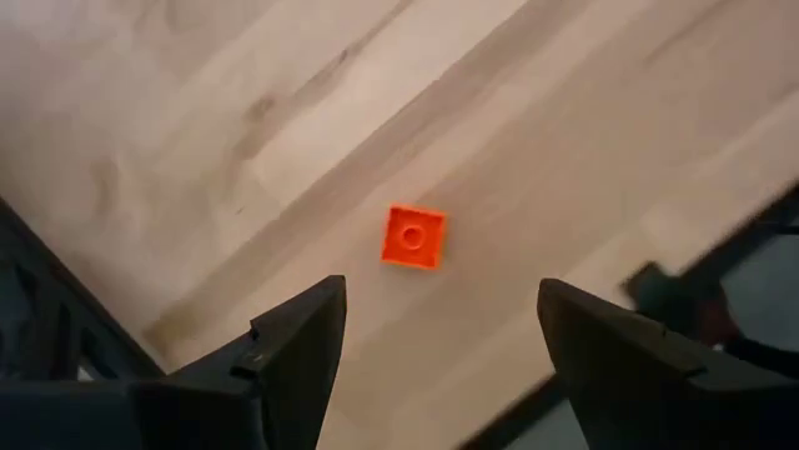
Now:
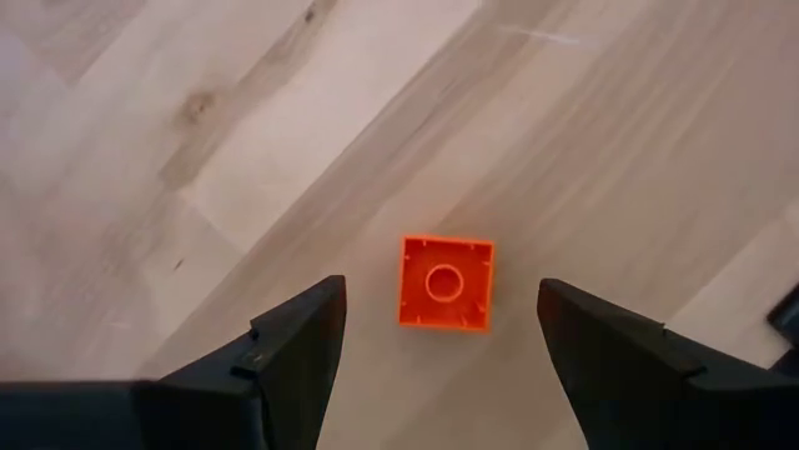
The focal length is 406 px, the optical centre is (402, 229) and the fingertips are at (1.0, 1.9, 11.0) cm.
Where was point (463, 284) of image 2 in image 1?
[424, 239]
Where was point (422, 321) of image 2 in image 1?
[396, 260]
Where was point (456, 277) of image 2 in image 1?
[420, 234]
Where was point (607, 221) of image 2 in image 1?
[528, 208]
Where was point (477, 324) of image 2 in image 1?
[430, 264]
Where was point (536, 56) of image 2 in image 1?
[492, 97]
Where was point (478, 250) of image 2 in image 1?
[435, 219]
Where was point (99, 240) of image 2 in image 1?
[187, 189]
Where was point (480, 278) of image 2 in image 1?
[434, 236]
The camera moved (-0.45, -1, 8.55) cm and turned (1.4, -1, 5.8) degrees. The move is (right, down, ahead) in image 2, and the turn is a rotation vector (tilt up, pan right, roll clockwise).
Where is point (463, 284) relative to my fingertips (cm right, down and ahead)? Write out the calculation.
Same point in image 1: (424, 239)
Lens distortion: small
Without the rotation = (424, 239) rotated by (-1.4, 1, -5.8) degrees = (433, 246)
Disparity in y = 246 - 284 = -38 px
Pixels from centre = 246 - 229 = 17 px
Depth = (focal length * move down - pixels from centre * move ahead) / disparity = (406 * (-1) - 17 * 8.55) / (-38) = (-406 - 145.35) / (-38) = -551.35 / (-38) = 14.5 cm
Right of the camera = (x - centre x) * depth / focal length = (463 - 402) * 14.5 / 406 = 2.2 cm
Down from the camera = (y - centre y) * depth / focal length = (284 - 229) * 14.5 / 406 = 2.0 cm
From the fingertips = (right, down, depth) - fingertips = (2.2, 2.0, 14.5) - (1.0, 1.9, 11.0) = (1.2, 0.1, 3.5) cm
Between the fingers? no
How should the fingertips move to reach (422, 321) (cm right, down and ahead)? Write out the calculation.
Same point in image 1: (396, 260)
Lens distortion: small
Without the rotation = (396, 260) rotated by (-1.4, 1, -5.8) degrees = (407, 270)
Disparity in y = 270 - 321 = -51 px
Pixels from centre = 270 - 229 = 41 px
Depth = (focal length * move down - pixels from centre * move ahead) / disparity = (406 * (-1) - 41 * 8.55) / (-51) = (-406 - 350.55) / (-51) = -756.55 / (-51) = 14.8 cm
Right of the camera = (x - centre x) * depth / focal length = (422 - 402) * 14.8 / 406 = 0.7 cm
Down from the camera = (y - centre y) * depth / focal length = (321 - 229) * 14.8 / 406 = 3.4 cm
From the fingertips = (right, down, depth) - fingertips = (0.7, 3.4, 14.8) - (1.0, 1.9, 11.0) = (-0.3, 1.5, 3.8) cm
Between the fingers? no
